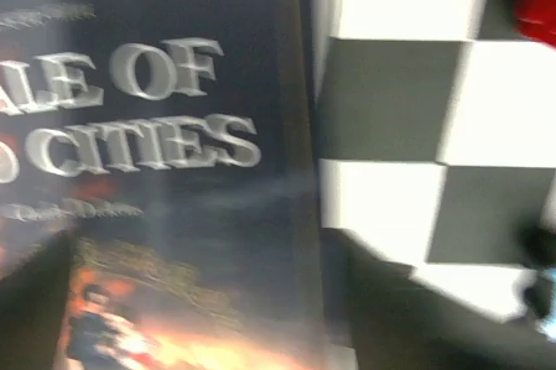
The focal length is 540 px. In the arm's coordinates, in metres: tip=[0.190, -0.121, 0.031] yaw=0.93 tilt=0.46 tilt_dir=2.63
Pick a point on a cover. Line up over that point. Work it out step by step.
Cover: at (37, 36)
Spot straight below the gripper: (204, 244)
Error right in the image: about -0.038 m
Error up in the image: about 0.058 m
Image right, in the arm's axes = (cos(yaw), sin(yaw)) = (cos(0.93), sin(0.93)) = (0.598, 0.802)
Image up, in the arm's axes = (-sin(yaw), cos(yaw)) = (-0.802, 0.598)
Move = error right * image right + error up * image up = -0.038 * (0.598, 0.802) + 0.058 * (-0.802, 0.598) = (-0.069, 0.004) m
Goal = tip + move = (0.190, -0.121) + (-0.069, 0.004) = (0.121, -0.117) m
Distance to move = sqrt((-0.069)^2 + 0.004^2) = 0.069 m
Lined up before the move (within 0.02 m)? 0.069 >= 0.02, so no
